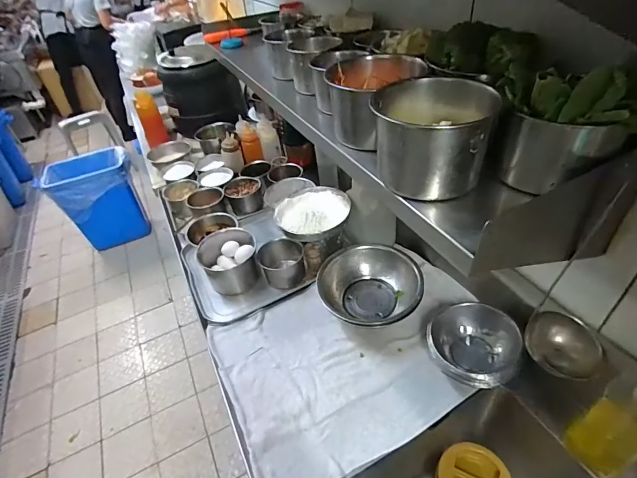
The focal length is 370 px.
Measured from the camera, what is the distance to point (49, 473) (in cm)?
141.8

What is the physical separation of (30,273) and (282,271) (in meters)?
2.19

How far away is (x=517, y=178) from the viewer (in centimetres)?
48.3

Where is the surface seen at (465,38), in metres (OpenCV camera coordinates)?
(0.200, -0.274, 0.500)

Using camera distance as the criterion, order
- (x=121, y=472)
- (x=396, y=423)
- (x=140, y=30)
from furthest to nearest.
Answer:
(x=140, y=30), (x=121, y=472), (x=396, y=423)

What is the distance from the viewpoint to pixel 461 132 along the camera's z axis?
0.41 metres

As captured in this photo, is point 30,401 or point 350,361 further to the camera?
point 30,401

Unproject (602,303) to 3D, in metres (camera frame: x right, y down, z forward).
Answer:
(0.476, 0.108, 0.614)

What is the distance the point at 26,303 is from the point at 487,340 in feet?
8.01

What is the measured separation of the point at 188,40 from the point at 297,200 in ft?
4.61

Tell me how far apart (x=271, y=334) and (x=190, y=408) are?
3.188 ft

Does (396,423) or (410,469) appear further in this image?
(410,469)

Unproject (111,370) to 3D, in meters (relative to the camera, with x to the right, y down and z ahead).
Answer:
(-0.984, 0.624, 1.745)

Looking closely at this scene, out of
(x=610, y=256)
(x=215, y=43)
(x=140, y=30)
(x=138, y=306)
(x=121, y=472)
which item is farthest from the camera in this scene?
(x=140, y=30)

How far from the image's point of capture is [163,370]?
1.72m

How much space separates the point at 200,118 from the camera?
60.41 inches

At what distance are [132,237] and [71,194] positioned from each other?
0.46 m

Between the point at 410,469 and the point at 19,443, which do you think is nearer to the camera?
the point at 410,469

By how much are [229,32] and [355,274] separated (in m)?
0.87

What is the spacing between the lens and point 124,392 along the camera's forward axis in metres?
1.65

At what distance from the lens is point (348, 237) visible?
1.00 meters

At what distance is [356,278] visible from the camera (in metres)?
0.90

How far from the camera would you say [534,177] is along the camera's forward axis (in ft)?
1.54
